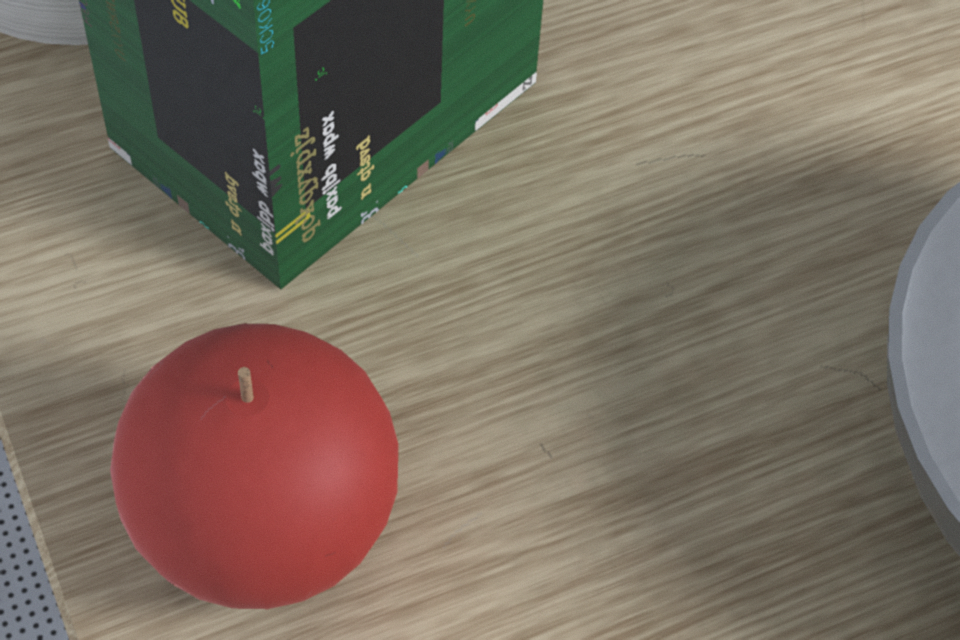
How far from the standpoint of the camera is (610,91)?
0.508 metres

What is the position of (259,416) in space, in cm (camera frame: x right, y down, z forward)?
(-4.6, 2.0, 37.8)

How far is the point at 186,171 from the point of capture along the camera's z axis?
0.461 metres

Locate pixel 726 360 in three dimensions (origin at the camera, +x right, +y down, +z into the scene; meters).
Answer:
(0.063, 0.010, 0.460)

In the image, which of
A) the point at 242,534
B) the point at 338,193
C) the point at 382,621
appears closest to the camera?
the point at 242,534

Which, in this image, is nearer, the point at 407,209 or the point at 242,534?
the point at 242,534

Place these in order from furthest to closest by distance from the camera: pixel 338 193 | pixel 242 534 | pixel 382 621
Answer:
pixel 338 193
pixel 382 621
pixel 242 534

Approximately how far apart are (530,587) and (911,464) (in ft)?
0.305

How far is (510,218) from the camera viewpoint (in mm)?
482

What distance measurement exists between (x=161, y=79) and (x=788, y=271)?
0.558 ft

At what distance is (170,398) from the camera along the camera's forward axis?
0.383m

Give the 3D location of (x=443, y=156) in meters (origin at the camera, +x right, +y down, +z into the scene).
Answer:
(-0.010, -0.045, 0.491)

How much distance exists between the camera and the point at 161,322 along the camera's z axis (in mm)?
460

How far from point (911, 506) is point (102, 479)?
0.196m

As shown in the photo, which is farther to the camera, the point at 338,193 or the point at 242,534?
the point at 338,193

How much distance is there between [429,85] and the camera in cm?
46.0

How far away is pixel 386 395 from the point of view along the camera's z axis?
450 mm

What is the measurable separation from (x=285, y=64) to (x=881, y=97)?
0.192 m

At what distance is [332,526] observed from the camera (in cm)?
38.2

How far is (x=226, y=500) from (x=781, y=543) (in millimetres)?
139

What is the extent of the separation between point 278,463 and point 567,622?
86 millimetres

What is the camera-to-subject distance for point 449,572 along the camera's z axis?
42.4 centimetres
